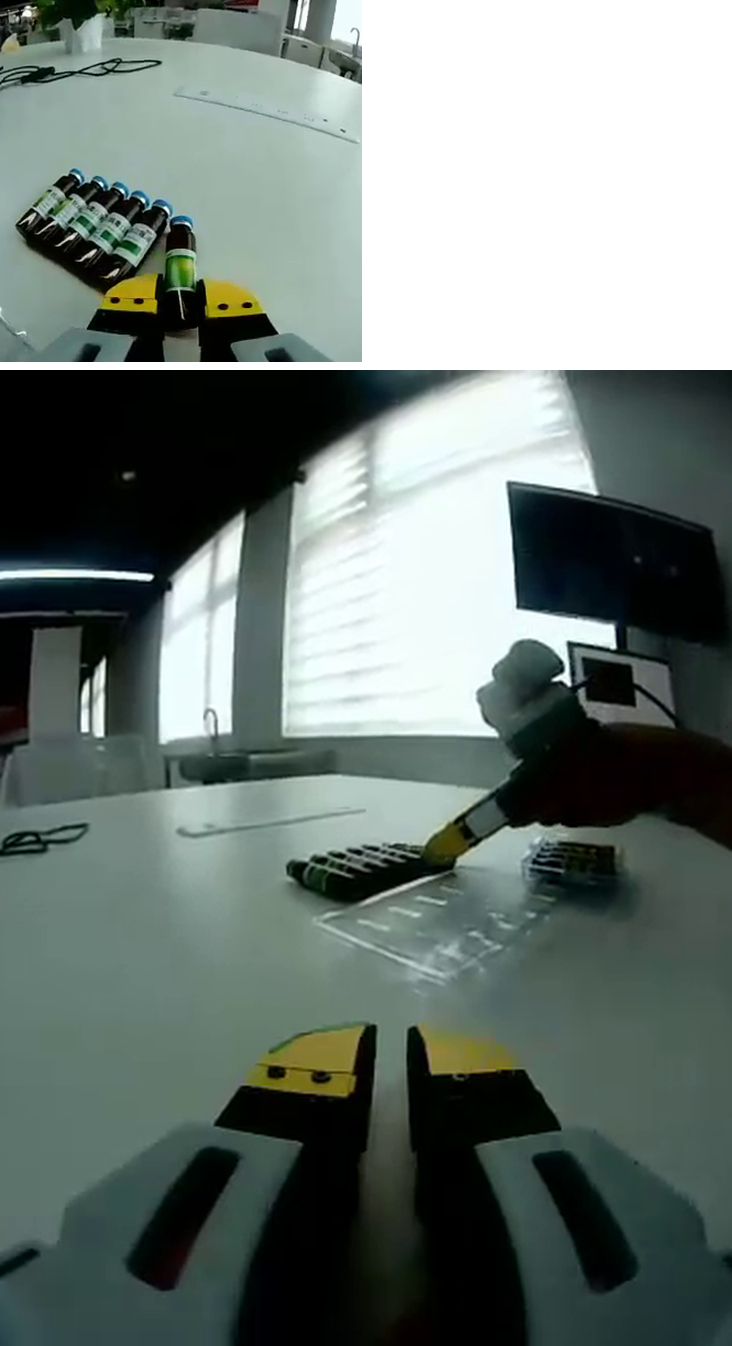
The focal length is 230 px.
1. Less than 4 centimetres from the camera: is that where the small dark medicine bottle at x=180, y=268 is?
No.
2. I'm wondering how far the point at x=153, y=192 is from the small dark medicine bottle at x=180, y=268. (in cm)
Approximately 9.0 centimetres.
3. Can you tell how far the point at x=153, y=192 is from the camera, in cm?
Approximately 18.8 centimetres.
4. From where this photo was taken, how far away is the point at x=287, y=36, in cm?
Approximately 227.9 centimetres.
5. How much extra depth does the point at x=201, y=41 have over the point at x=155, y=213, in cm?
Approximately 93.8 centimetres.
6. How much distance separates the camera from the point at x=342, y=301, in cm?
Approximately 11.2 centimetres.
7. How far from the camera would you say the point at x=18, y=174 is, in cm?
Approximately 19.3 centimetres.
